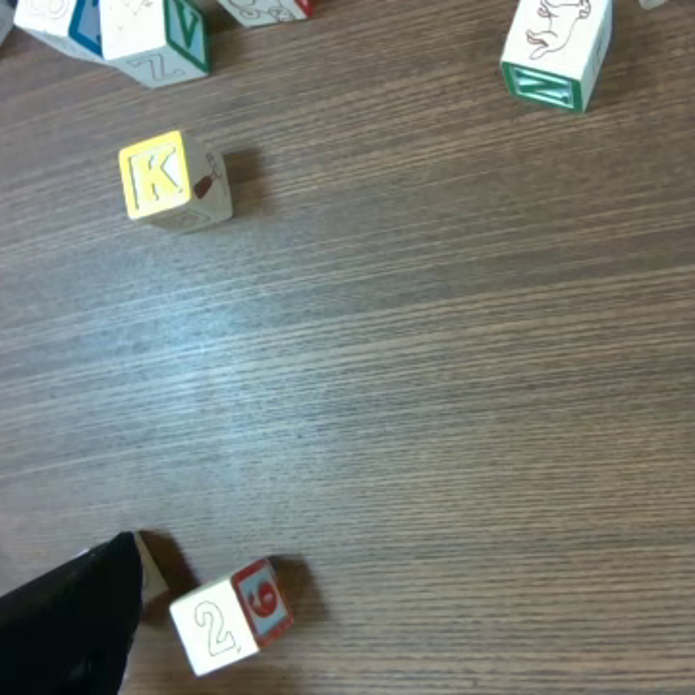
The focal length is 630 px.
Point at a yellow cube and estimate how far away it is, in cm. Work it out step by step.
Location: (174, 182)
Edge pixels: (123, 191), (224, 173)
Apparent span = sqrt((224 - 123)^2 + (191 - 173)^2) = 103 px
Real span ≈ 4.0 cm
Distance from the camera = focal length * real span / apparent span = 630 * 4.0 / 103 = 24.5 cm
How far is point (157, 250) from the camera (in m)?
0.279
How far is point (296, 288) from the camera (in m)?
0.262
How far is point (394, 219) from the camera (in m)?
0.253
